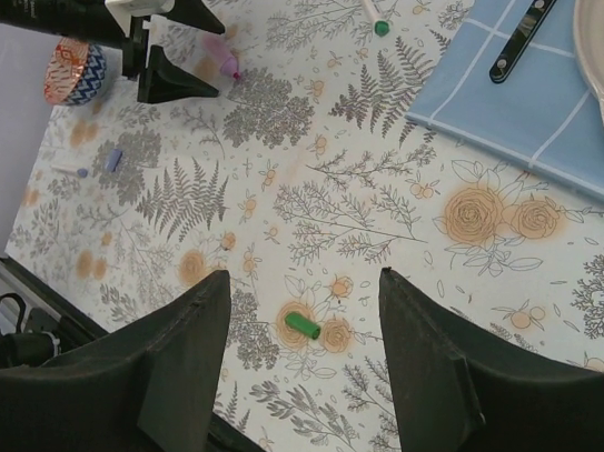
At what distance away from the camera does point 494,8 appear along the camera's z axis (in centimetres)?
32.1

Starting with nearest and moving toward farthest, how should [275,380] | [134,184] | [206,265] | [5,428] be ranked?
[5,428]
[275,380]
[206,265]
[134,184]

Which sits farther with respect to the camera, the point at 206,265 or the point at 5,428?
the point at 206,265

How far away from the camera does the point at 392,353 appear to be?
12.2 cm

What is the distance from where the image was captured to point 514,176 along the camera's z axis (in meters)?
0.297

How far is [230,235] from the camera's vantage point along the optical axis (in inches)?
17.38

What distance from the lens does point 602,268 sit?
258 millimetres

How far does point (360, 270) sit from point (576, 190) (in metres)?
0.160

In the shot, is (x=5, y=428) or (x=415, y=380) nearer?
(x=5, y=428)

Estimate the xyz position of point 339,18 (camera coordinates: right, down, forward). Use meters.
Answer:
(0.036, -0.200, 0.416)

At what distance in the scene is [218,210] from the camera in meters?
0.459

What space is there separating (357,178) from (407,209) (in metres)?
0.054

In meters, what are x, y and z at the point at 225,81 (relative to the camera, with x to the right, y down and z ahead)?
(-0.087, -0.164, 0.495)

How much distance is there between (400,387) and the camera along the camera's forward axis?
11.1 cm

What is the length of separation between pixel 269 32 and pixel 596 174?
349 mm

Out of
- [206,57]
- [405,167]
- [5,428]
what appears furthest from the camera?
[206,57]

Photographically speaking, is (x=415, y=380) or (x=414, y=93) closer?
(x=415, y=380)

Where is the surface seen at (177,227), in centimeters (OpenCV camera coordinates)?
(-13.9, 0.1, 49.2)

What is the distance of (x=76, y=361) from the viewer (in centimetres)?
7.2

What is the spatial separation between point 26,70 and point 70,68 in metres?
0.140

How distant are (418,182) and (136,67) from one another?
298mm

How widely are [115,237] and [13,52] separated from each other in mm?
414

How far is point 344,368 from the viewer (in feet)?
1.123
